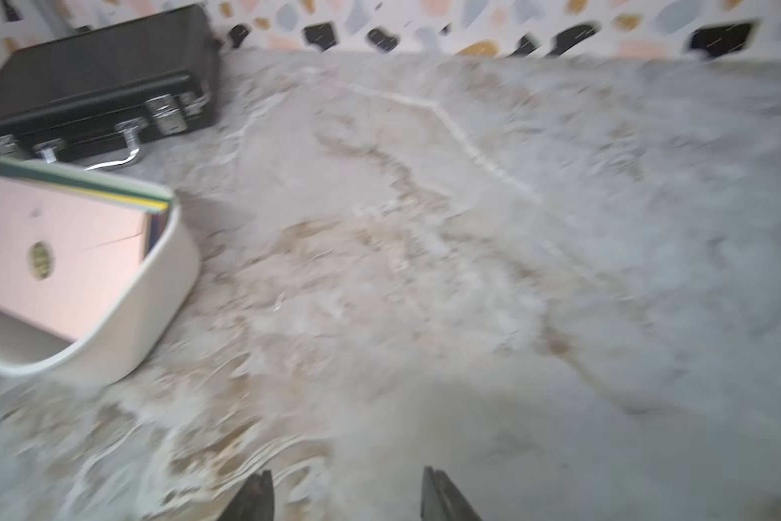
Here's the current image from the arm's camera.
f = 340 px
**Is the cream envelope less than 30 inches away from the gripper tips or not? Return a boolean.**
True

